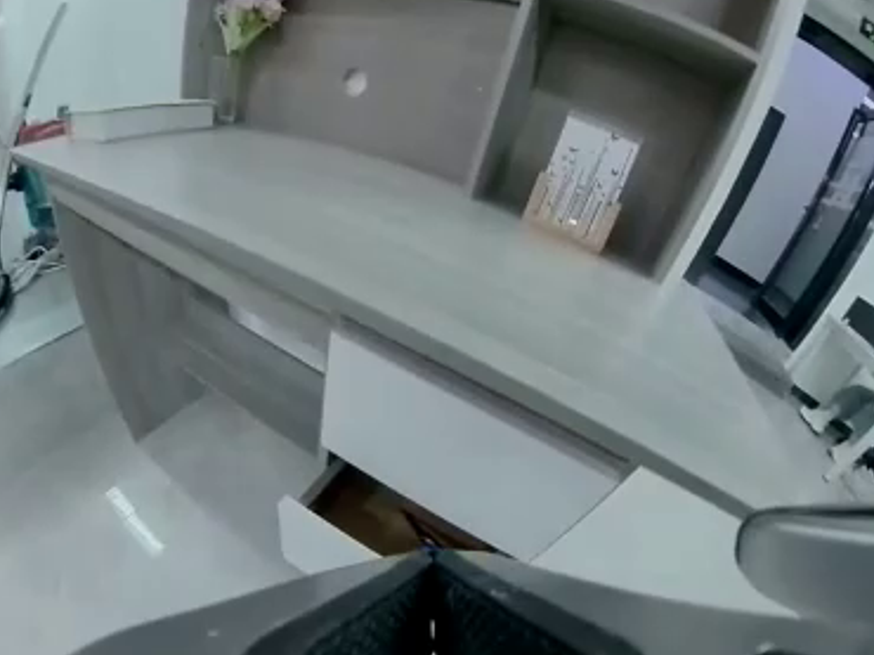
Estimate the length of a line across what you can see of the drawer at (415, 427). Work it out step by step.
Actual size ≈ 19.7 cm
Opposite edges: (326, 379), (582, 517)
Size in the image = sqrt((582 - 326)^2 + (517 - 379)^2) = 291 px
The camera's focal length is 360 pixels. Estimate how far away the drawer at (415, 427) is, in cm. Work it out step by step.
Distance = focal length * actual size / size in the image = 360 * 19.7 / 291 = 24.4 cm
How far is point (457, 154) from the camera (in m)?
0.512
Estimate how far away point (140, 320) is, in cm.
65.9
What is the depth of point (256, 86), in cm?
56.8
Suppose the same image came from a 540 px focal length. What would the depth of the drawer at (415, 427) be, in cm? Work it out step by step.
Distance = focal length * actual size / size in the image = 540 * 19.7 / 291 = 36.6 cm
